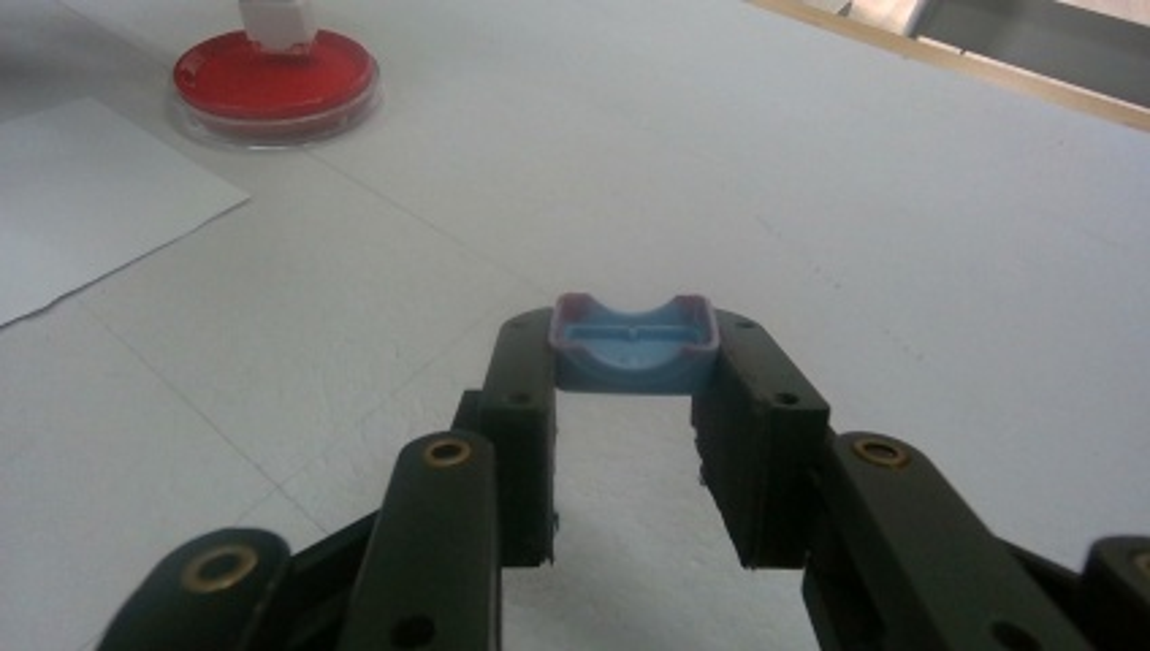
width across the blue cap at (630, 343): 0.5 inches.
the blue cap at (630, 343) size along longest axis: 0.9 inches.
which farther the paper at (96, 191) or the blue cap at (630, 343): The paper.
